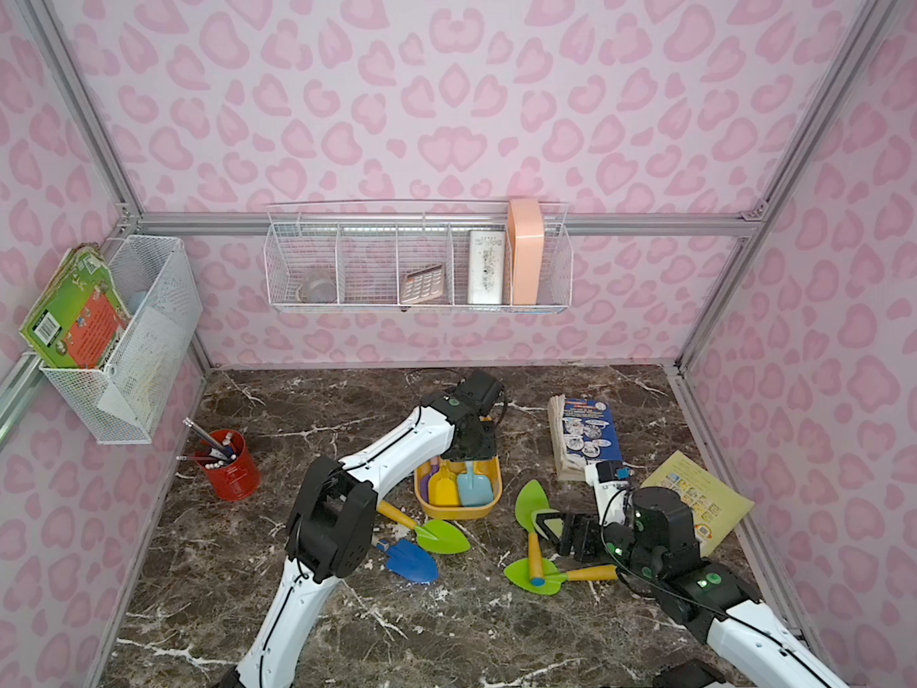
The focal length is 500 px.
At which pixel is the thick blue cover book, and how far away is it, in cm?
(584, 432), 107.3 cm
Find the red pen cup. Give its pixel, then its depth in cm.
(222, 454), 97.4 cm
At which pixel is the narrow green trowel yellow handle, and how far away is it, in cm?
(533, 498), 98.5 cm
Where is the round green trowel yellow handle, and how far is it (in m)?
(519, 571), 0.894 m
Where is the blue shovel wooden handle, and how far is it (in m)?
(407, 558), 0.918 m
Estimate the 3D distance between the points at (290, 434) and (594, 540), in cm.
67.8
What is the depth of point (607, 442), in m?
1.059
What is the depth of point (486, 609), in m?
0.864
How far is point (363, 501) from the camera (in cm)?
56.8
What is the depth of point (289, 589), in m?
0.618
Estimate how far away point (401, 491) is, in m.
1.013
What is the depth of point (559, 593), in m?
0.874
